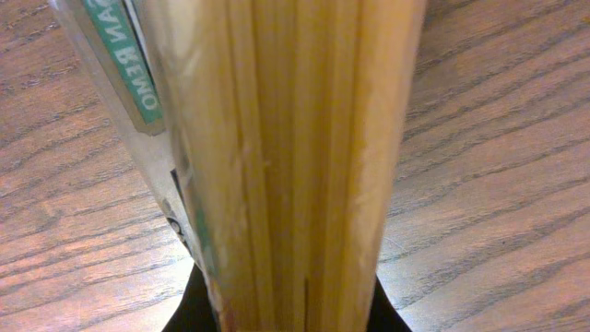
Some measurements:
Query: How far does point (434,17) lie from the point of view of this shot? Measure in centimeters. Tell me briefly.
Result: Point (434,17) sits 7.7 cm from the camera.
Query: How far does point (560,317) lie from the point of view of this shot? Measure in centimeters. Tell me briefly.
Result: Point (560,317) sits 11.9 cm from the camera.
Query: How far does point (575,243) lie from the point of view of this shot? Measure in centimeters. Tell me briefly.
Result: Point (575,243) sits 10.5 cm from the camera.
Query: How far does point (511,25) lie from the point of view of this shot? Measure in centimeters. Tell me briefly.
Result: Point (511,25) sits 7.8 cm from the camera.
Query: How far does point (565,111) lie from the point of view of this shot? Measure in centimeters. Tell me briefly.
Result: Point (565,111) sits 8.6 cm from the camera.
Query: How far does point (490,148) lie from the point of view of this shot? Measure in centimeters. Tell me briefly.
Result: Point (490,148) sits 9.1 cm from the camera.
